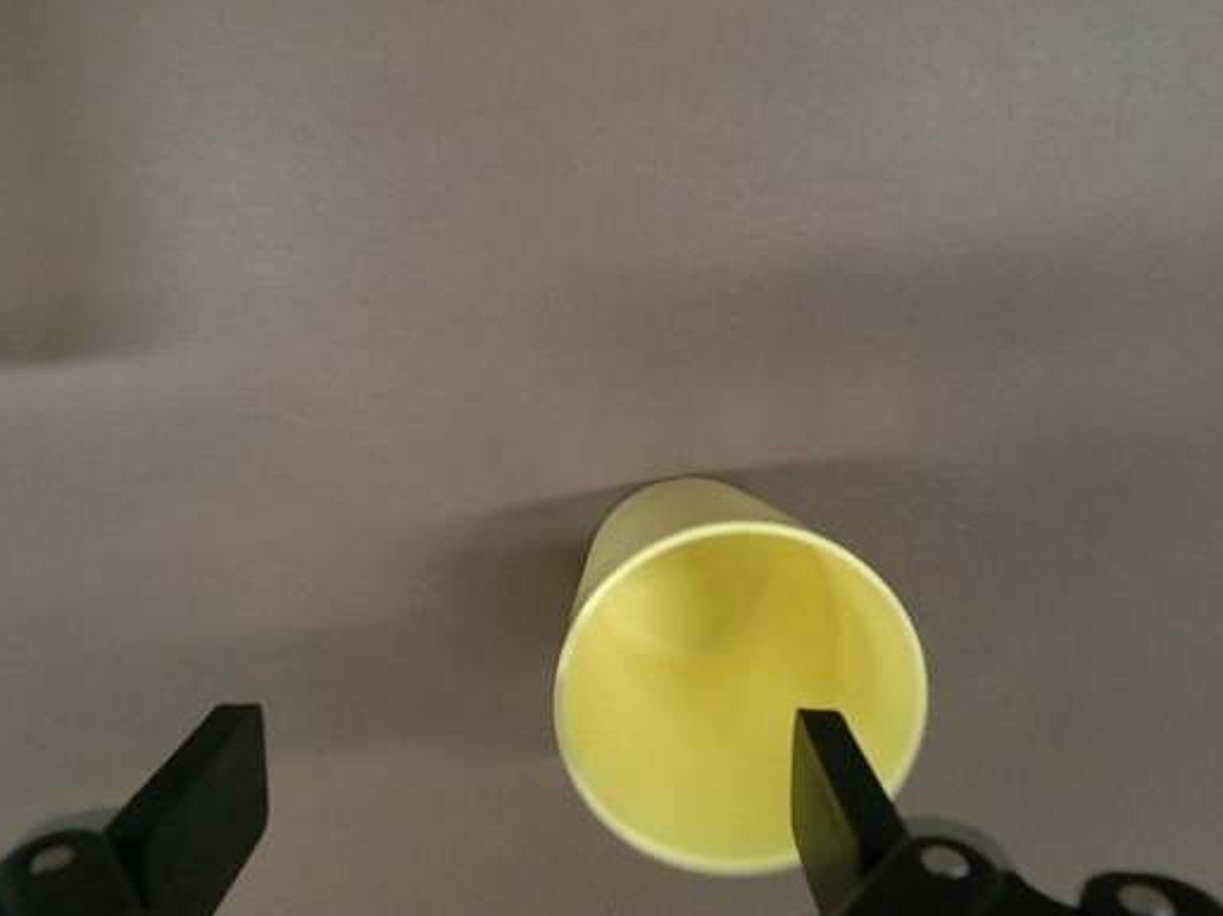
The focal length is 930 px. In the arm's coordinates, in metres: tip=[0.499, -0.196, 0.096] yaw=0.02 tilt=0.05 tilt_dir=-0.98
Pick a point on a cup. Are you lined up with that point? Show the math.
Cup: pixel (724, 619)
Where the gripper would land: (539, 587)
Gap right in the image ~ 0.053 m
Gap up in the image ~ -0.011 m
Image right, in the arm's axes = (cos(yaw), sin(yaw)) = (cos(0.02), sin(0.02)) = (1.000, 0.020)
Image up, in the arm's axes = (-sin(yaw), cos(yaw)) = (-0.020, 1.000)
Move = gap right * image right + gap up * image up = 0.053 * (1.000, 0.020) + (-0.011) * (-0.020, 1.000) = (0.053, -0.010) m
Target = tip + move = (0.499, -0.196) + (0.053, -0.010) = (0.552, -0.206) m
Distance to move = sqrt(0.053**2 + (-0.010)**2) = 0.054 m
Lined up (within 0.02 m)? 0.054 >= 0.02, so no
